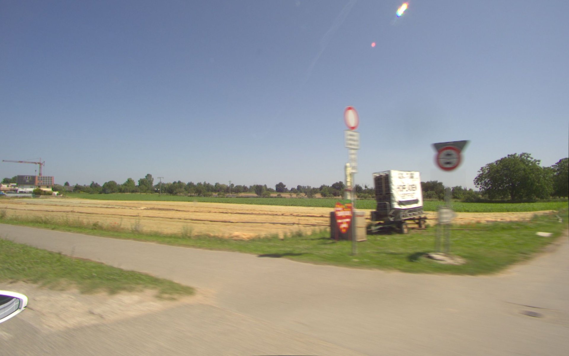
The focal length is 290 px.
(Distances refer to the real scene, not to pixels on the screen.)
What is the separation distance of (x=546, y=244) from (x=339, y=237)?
6833 mm

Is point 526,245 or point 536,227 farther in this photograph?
point 536,227

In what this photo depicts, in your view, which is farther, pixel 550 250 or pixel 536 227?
pixel 536 227

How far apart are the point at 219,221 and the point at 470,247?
1884 centimetres

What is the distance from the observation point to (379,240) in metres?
11.7

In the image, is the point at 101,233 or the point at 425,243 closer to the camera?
the point at 425,243

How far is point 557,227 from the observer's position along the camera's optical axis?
14672 mm

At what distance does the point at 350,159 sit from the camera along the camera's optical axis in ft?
22.1

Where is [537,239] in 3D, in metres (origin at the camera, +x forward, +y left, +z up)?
(10.45, -9.07, -1.95)

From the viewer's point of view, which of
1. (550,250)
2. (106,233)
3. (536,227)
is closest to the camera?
(550,250)

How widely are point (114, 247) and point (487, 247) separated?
11.3 metres

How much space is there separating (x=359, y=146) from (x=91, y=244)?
28.7 ft

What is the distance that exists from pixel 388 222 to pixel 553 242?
603cm

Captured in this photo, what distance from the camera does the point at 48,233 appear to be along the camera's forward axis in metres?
12.2

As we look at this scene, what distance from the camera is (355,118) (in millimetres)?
7433

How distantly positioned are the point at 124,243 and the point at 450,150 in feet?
32.7

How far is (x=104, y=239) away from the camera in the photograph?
10574 millimetres

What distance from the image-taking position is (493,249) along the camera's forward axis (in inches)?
332

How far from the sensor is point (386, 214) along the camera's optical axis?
1431 centimetres

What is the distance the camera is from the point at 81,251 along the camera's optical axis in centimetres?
788

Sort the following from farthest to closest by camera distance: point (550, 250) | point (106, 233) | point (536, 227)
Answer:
1. point (536, 227)
2. point (106, 233)
3. point (550, 250)

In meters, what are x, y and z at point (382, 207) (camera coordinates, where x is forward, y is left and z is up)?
(14.64, -4.91, -1.15)

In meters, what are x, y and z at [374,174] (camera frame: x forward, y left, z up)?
(14.98, -4.61, 0.42)
